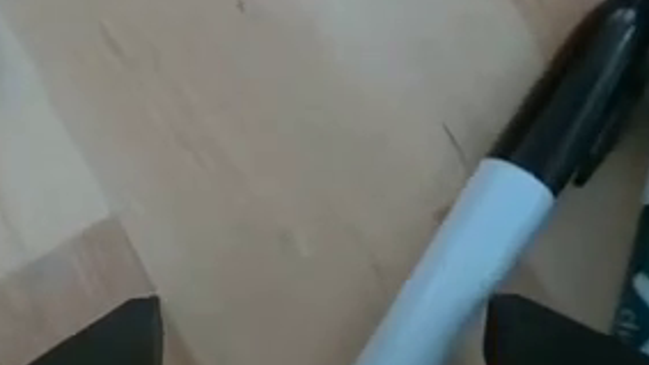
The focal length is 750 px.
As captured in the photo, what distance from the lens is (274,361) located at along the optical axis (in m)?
0.114

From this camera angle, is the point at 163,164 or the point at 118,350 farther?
the point at 163,164

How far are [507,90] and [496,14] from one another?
0.013 metres

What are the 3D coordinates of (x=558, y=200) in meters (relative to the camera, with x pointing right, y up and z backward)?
(0.037, -0.003, -0.122)

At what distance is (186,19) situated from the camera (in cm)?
12.3

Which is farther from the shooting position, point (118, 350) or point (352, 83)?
point (352, 83)

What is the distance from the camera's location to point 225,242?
0.117 m

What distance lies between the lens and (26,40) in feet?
0.394

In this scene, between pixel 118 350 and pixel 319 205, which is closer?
pixel 118 350

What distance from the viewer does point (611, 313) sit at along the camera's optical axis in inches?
4.69

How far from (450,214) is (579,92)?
0.026 m

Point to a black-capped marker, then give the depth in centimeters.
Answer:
(489, 221), 11.2 centimeters

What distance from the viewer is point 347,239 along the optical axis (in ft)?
0.388

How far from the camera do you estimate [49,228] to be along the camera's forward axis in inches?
4.54

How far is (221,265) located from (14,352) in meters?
0.035

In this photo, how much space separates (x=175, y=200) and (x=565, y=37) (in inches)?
2.73

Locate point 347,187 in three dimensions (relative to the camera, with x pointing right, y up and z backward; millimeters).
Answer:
(3, -1, -120)

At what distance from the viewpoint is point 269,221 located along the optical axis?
0.387 feet
